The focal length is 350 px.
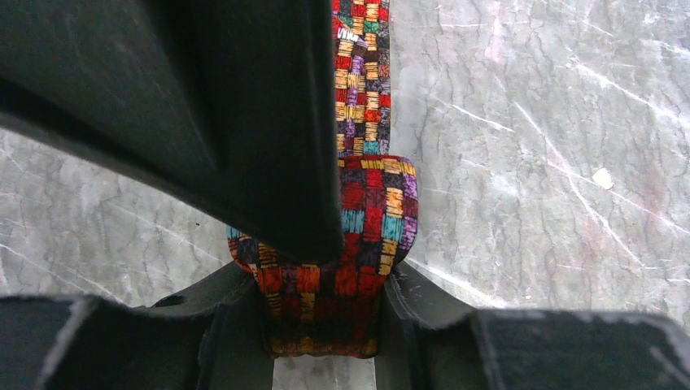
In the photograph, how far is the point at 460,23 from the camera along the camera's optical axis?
6.89 inches

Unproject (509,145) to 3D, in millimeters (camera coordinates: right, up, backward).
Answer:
(79, 25, -168)

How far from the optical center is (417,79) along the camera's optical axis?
6.68 inches

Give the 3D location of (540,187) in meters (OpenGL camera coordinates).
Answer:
(0.093, 0.005, -0.166)

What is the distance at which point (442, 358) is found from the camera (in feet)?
0.158

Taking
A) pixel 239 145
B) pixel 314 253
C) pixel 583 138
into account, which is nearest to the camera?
pixel 239 145

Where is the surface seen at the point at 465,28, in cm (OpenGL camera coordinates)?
(6.1, 8.5, -17.5)

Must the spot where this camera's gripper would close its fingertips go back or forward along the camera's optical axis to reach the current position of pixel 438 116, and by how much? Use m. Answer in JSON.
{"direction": "forward", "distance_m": 0.018}

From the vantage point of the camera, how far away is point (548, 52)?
17.6 centimetres

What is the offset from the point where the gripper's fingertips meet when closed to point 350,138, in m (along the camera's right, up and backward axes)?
(0.009, 0.043, -0.006)

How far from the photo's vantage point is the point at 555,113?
171mm

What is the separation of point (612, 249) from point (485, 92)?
95mm

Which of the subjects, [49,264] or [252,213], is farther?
[49,264]

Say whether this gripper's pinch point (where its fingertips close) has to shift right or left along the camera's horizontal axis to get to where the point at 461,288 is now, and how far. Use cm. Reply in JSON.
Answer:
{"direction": "right", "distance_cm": 5.9}

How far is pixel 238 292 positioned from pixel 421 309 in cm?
4.1

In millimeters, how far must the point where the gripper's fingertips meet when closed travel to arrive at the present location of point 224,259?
48

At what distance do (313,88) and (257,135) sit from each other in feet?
0.047

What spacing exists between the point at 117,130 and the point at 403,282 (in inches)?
2.79

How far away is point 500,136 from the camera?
168 millimetres

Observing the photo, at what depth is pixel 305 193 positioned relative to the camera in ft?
0.241

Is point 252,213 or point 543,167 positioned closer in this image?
point 252,213

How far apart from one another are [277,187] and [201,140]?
0.056 ft

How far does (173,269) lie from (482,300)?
0.451ft

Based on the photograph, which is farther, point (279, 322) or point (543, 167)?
point (543, 167)

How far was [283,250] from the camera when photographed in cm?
8.6

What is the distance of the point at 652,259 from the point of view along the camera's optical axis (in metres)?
0.164

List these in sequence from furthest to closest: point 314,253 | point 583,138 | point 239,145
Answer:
point 583,138, point 314,253, point 239,145
